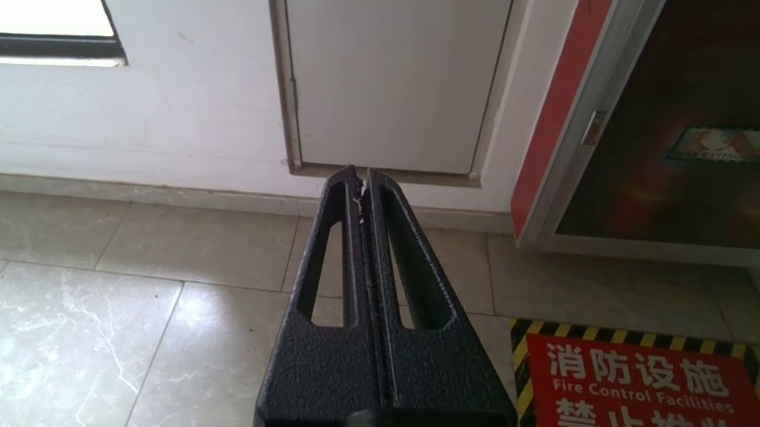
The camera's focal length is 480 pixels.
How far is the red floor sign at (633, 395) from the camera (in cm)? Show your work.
Real span ~ 50.2 cm
Opposite edges: (533, 393), (756, 398)
Span in pixels = sqrt((756 - 533)**2 + (398 - 393)**2) = 223 px
Depth = focal length * real span / span in pixels = 480 * 50.2 / 223 = 108.1 cm
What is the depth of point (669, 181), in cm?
102.6
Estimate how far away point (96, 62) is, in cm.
125.0
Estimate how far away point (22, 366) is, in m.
1.266
